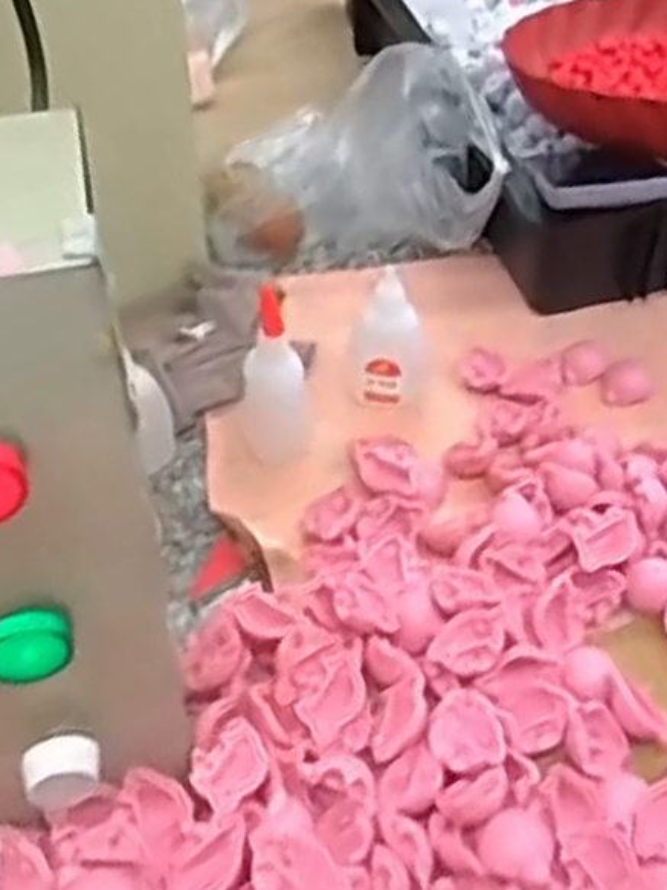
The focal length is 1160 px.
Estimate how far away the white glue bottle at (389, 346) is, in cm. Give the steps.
Opposite edges: (389, 268), (389, 407)
Real size ≈ 7.5 cm
Size in pixels = 407 − 268 = 139 px
Depth = focal length × real size ÷ size in pixels = 1160 × 7.5 ÷ 139 = 62.6 cm
